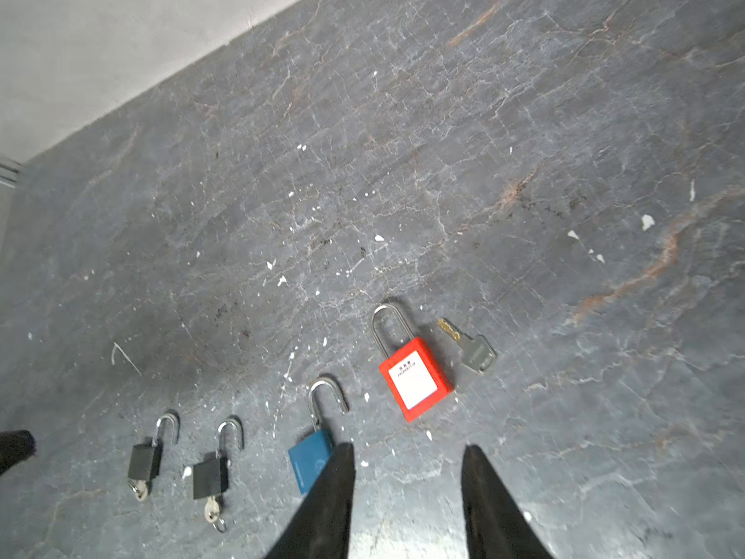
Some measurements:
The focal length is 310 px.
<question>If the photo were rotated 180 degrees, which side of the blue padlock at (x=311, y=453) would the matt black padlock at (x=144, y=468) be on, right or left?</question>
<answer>right</answer>
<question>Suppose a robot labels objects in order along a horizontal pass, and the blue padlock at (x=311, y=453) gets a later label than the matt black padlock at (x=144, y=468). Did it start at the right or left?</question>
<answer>left</answer>
